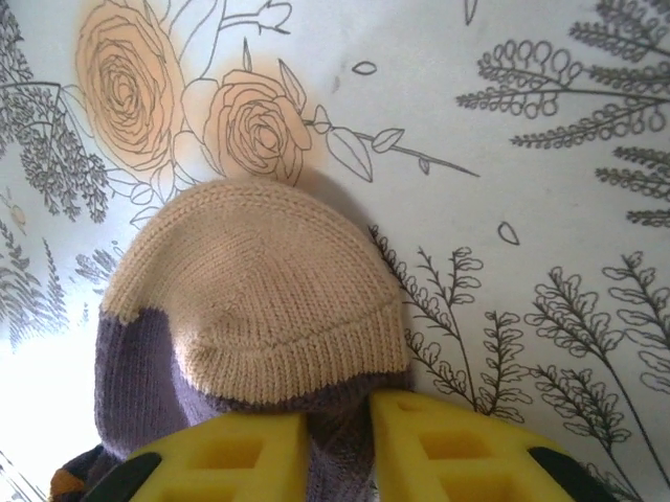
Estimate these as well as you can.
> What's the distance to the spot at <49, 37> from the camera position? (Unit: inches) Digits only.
4.2
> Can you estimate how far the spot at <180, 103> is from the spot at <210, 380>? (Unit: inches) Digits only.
2.4
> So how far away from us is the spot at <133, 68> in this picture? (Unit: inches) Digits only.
3.8
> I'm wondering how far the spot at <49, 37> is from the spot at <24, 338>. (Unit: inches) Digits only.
6.0
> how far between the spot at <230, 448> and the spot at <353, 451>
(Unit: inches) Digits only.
1.2
